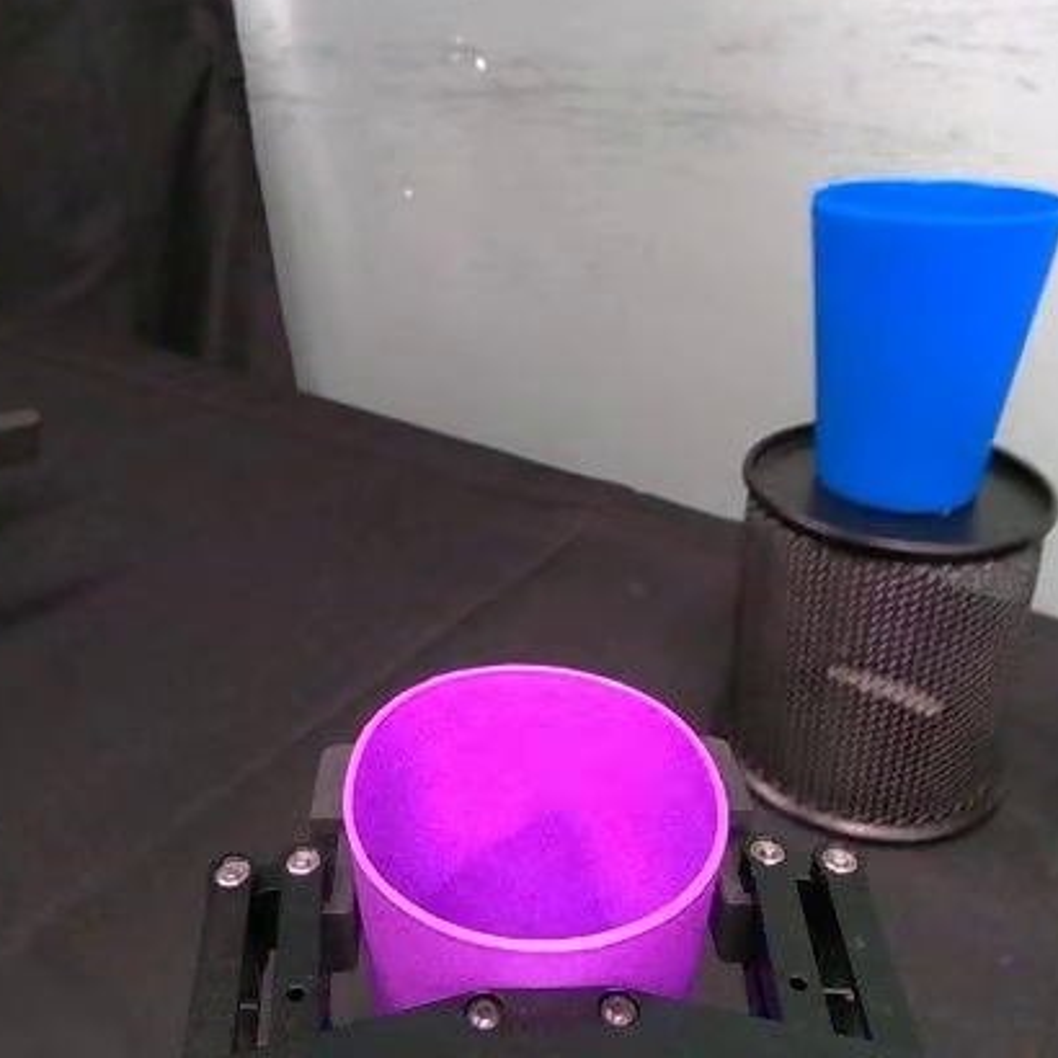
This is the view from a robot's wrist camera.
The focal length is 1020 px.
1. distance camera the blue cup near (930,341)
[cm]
Its depth is about 25.2cm.
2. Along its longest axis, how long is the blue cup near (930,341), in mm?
Estimated 98mm.
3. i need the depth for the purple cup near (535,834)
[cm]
That's 16.8cm.
